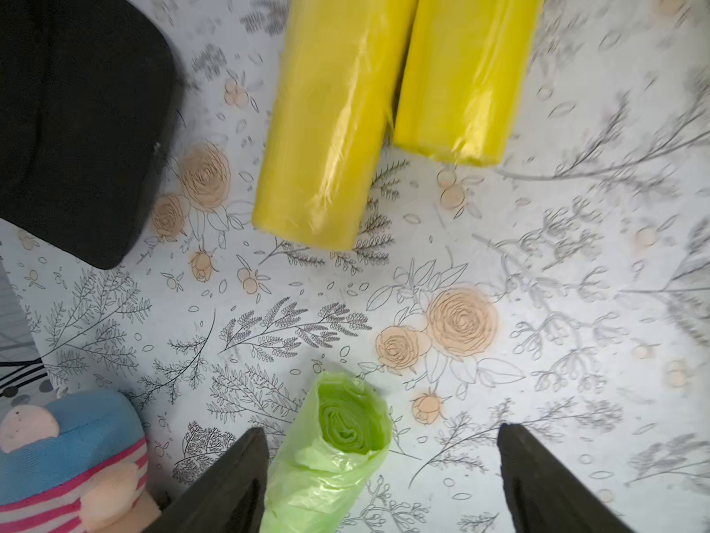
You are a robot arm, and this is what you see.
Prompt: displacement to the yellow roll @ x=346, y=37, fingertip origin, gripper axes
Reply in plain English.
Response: The displacement from the fingertips to the yellow roll @ x=346, y=37 in the end-effector frame is 0.5 inches left, 4.4 inches up and 3.3 inches forward.

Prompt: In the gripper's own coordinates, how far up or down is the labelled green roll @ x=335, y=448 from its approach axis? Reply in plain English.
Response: The up/down offset of the labelled green roll @ x=335, y=448 from the tool axis, in gripper coordinates, is 2.0 inches down.

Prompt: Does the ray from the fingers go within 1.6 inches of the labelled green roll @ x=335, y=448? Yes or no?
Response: no

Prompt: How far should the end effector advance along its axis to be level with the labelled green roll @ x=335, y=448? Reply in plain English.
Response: The fingertips would draw level with the labelled green roll @ x=335, y=448 after a forward move of 1.2 inches.

